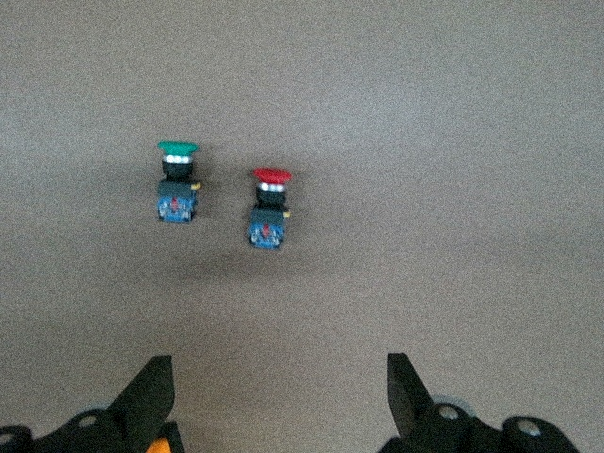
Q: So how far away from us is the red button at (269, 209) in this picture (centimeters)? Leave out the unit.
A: 36.7
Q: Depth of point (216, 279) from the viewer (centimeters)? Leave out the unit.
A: 40.6
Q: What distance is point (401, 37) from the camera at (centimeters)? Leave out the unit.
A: 35.1
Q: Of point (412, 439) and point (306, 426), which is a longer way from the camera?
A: point (306, 426)
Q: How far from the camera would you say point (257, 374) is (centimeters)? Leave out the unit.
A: 43.1
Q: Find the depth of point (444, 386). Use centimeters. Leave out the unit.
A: 43.6
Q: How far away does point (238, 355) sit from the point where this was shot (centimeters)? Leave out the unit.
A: 42.6
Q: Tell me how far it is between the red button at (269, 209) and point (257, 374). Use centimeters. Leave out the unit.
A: 20.4
